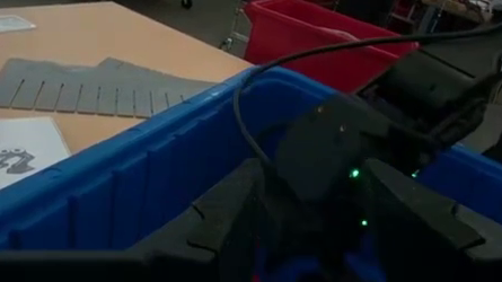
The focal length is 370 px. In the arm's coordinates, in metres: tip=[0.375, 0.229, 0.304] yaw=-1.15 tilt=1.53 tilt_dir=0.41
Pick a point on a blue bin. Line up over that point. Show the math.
Blue bin: at (98, 200)
Where the gripper would land: below the image
Gap right in the image ≈ -0.097 m
Gap up in the image ≈ 0.089 m
Image right, in the arm's axes = (cos(yaw), sin(yaw)) = (cos(-1.15), sin(-1.15)) = (0.408, -0.913)
Image up, in the arm's axes = (-sin(yaw), cos(yaw)) = (0.913, 0.408)
Move = gap right · image right + gap up · image up = -0.097 · (0.408, -0.913) + 0.089 · (0.913, 0.408) = (0.042, 0.125) m
New position = tip + move = (0.375, 0.229) + (0.042, 0.125) = (0.417, 0.354) m
Length of the move = √(0.042² + 0.125²) = 0.132 m
Lined up already (within 0.02 m)? 0.132 ≥ 0.02, so no
